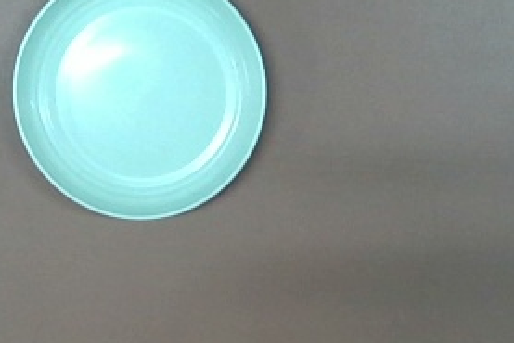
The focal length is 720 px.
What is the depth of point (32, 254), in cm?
61.5
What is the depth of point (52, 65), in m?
0.573
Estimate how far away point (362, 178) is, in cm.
59.5
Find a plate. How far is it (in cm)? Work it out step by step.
Pixel: (138, 76)
Edges: (13, 91), (266, 91)
Span in the image = 266 - 13 = 253 px
Actual span ≈ 19.9 cm
Depth = focal length × actual span / span in the image = 720 × 19.9 / 253 = 56.6 cm
